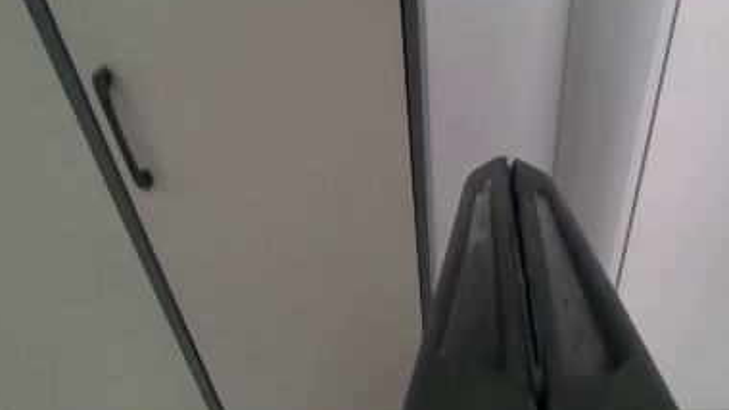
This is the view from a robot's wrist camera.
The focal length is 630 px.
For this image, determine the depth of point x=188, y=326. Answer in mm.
~579 mm

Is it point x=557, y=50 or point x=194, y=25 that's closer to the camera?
Point x=194, y=25

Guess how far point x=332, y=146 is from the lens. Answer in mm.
~449 mm

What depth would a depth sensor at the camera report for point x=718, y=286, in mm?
~515 mm

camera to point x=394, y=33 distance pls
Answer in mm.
~400 mm

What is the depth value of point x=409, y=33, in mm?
~403 mm

